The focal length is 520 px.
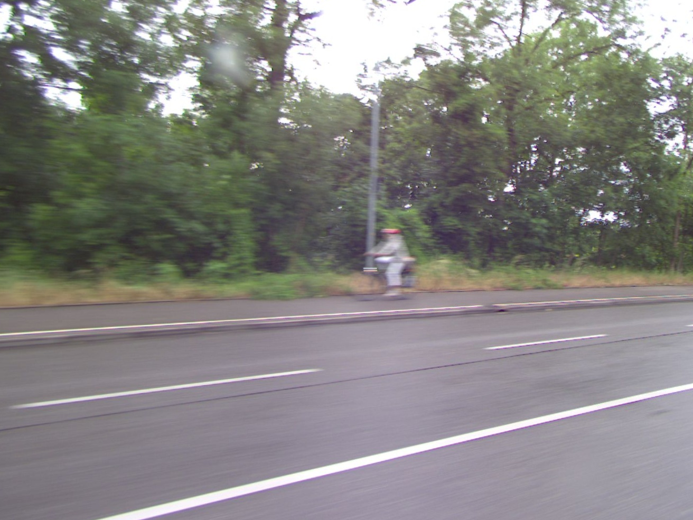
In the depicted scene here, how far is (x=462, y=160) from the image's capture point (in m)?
18.5

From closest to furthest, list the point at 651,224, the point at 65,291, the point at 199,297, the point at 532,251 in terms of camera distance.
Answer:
the point at 65,291, the point at 199,297, the point at 532,251, the point at 651,224

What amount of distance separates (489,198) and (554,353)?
15.4 meters

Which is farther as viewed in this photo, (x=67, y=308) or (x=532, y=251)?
(x=532, y=251)

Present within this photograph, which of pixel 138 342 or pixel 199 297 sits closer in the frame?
pixel 138 342

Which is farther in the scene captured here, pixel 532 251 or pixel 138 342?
pixel 532 251

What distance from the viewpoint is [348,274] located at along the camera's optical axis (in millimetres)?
14913

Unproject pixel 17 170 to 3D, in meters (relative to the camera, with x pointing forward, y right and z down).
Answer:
(14.80, -8.91, -2.34)

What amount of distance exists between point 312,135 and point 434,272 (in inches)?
214

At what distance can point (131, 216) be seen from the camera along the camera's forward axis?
43.9ft

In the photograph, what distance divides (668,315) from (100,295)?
1282cm

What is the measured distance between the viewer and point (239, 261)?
14.2 metres

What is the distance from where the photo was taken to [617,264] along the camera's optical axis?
2524cm

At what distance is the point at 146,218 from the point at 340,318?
232 inches

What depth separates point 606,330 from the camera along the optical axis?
30.9 feet

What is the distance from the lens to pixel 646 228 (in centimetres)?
2529

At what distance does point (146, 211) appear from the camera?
13.1 meters

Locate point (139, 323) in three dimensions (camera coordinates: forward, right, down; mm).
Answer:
(9049, -3469, 1025)

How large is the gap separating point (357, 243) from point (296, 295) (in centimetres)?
482

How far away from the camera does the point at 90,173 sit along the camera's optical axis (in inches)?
493

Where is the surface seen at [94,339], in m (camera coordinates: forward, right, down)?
(8.43, -3.89, 1.18)

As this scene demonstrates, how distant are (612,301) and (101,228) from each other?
1389cm

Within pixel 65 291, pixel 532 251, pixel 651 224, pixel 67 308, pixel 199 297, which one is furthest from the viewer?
pixel 651 224
